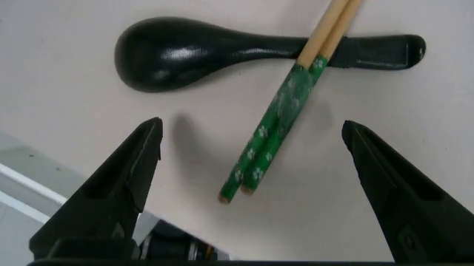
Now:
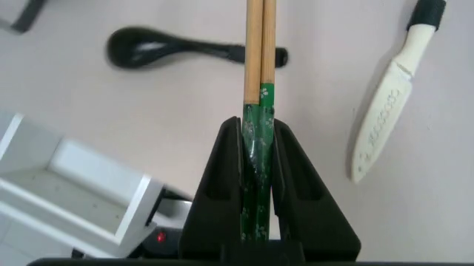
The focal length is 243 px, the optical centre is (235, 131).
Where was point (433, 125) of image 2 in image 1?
out of view
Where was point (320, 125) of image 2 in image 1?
[429, 162]
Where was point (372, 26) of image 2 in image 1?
out of view
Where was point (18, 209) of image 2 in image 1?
[16, 198]
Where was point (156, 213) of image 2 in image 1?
hidden
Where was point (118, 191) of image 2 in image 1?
hidden
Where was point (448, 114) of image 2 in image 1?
out of view
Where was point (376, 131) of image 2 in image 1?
out of view
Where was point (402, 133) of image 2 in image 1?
out of view
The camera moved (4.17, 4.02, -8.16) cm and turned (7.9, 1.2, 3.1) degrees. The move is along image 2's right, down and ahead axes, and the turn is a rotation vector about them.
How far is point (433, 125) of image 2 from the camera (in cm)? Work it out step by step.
Match in image 1: out of view, so can't triangulate
Estimated depth ≈ 24.3 cm
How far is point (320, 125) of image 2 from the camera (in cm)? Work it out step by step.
Match in image 1: (429, 162)
Lens distortion: small
With the camera's turn undone = (429, 162) rotated by (-7.9, -1.2, -3.1) degrees = (428, 185)
Parallax in x = 428 - 320 = 108 px
Pixels from centre = 428 - 235 = 193 px
Depth = (focal length · move right - pixels from centre · move ahead) / parallax = (243 · 4.17 - 193 · (-8.16)) / 108 = (1013.31 - (-1574.88)) / 108 = 2588.19 / 108 = 24.0 cm
